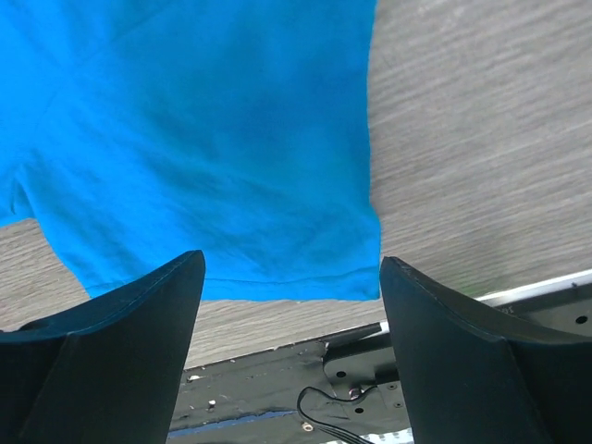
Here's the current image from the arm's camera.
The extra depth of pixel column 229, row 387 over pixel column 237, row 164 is 3 inches.
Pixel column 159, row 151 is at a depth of 7 inches.
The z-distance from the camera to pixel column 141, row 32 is 6 inches.
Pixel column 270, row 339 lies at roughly 9 inches from the camera.
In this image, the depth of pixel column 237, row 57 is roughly 6 inches.
